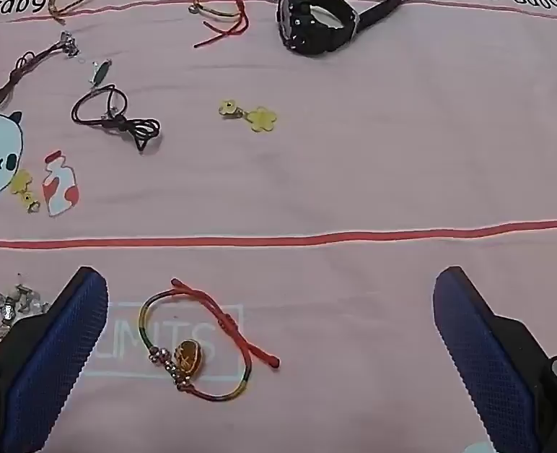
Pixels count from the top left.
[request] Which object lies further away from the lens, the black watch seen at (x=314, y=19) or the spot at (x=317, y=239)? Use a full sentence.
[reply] Of the black watch seen at (x=314, y=19) and the spot at (x=317, y=239), the camera is farther from the black watch seen at (x=314, y=19).
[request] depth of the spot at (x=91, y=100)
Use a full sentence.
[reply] Looking through the camera, the spot at (x=91, y=100) is about 0.325m away.
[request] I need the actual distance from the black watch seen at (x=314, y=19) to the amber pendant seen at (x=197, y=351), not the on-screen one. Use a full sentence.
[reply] Measured in 3D, the distance from the black watch seen at (x=314, y=19) to the amber pendant seen at (x=197, y=351) is 0.262m.
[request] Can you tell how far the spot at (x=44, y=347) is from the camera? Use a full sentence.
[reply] The spot at (x=44, y=347) sits 0.080m from the camera.
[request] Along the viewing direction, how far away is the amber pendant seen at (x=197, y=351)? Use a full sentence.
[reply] Measured from the camera, the amber pendant seen at (x=197, y=351) is 0.245m away.
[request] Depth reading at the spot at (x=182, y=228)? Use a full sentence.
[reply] The range from the camera to the spot at (x=182, y=228) is 0.284m.
